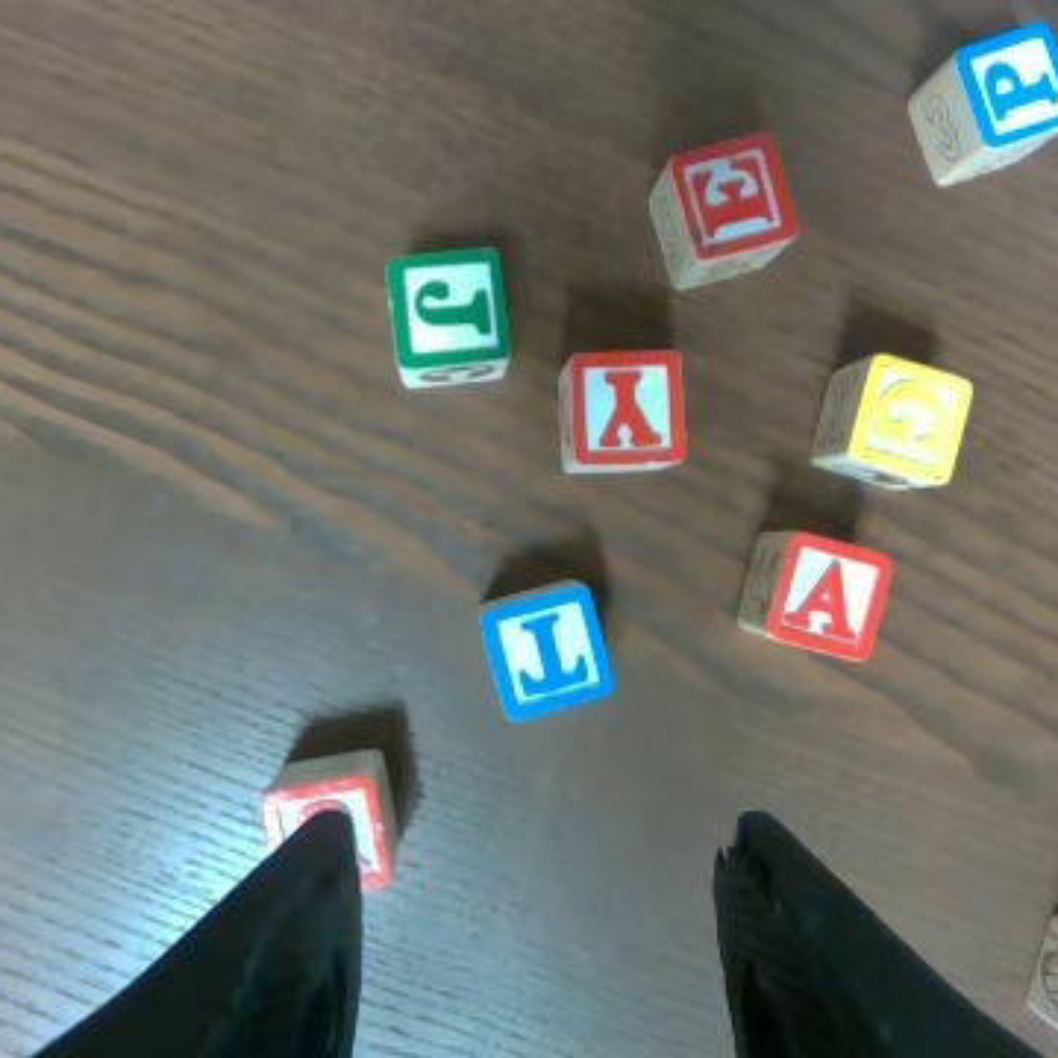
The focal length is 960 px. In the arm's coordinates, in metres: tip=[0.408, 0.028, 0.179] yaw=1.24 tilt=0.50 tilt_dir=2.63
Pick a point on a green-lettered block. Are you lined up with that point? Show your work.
Green-lettered block: pixel (445, 283)
Spot straight below the gripper: (463, 666)
Error right in the image ≈ -0.007 m
Error up in the image ≈ 0.104 m
Image right, in the arm's axes = (cos(yaw), sin(yaw)) = (cos(1.24), sin(1.24)) = (0.325, 0.946)
Image up, in the arm's axes = (-sin(yaw), cos(yaw)) = (-0.946, 0.325)
Move = error right · image right + error up · image up = -0.007 · (0.325, 0.946) + 0.104 · (-0.946, 0.325) = (-0.101, 0.027) m
Target = tip + move = (0.408, 0.028) + (-0.101, 0.027) = (0.307, 0.055) m
Distance to move = √((-0.101)² + 0.027²) = 0.105 m
Lined up (within 0.02 m)? 0.105 ≥ 0.02, so no
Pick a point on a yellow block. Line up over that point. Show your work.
Yellow block: pixel (915, 401)
Spot straight below the gripper: (463, 666)
Error right in the image ≈ 0.121 m
Error up in the image ≈ 0.076 m
Image right, in the arm's axes = (cos(yaw), sin(yaw)) = (cos(1.24), sin(1.24)) = (0.325, 0.946)
Image up, in the arm's axes = (-sin(yaw), cos(yaw)) = (-0.946, 0.325)
Move = error right · image right + error up · image up = 0.121 · (0.325, 0.946) + 0.076 · (-0.946, 0.325) = (-0.033, 0.139) m
Target = tip + move = (0.408, 0.028) + (-0.033, 0.139) = (0.375, 0.167) m
Distance to move = √((-0.033)² + 0.139²) = 0.143 m
Already lined up (within 0.02 m)? 0.143 ≥ 0.02, so no
